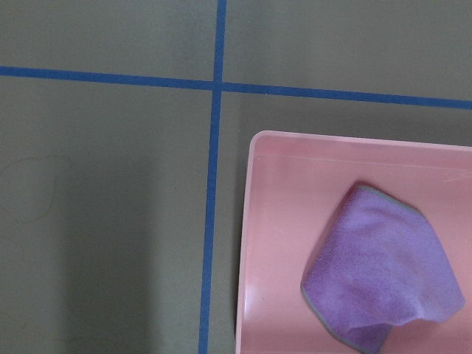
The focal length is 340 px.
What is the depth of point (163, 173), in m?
0.379
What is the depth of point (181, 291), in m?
0.378
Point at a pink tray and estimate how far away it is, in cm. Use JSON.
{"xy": [300, 173], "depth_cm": 38.9}
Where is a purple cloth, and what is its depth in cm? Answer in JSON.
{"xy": [380, 274], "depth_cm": 37.0}
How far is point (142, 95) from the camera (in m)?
0.378
